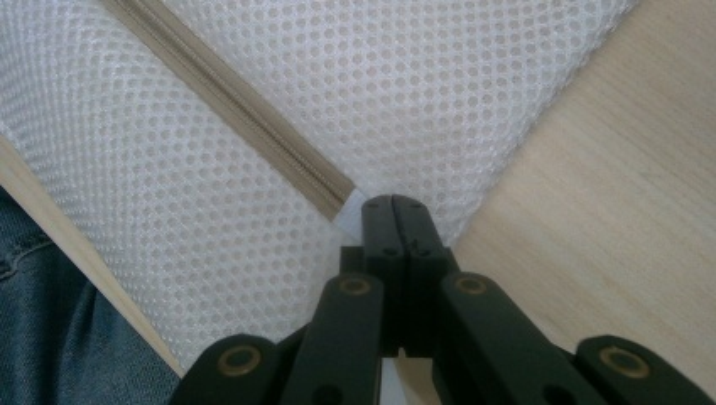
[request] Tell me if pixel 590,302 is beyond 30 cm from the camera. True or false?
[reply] False
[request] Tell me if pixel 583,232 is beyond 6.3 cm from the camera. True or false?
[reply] True
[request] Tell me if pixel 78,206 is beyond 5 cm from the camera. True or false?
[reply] True
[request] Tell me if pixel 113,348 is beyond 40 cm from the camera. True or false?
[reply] False
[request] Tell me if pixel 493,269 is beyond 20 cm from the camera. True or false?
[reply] False
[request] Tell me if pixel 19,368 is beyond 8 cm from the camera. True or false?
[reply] True
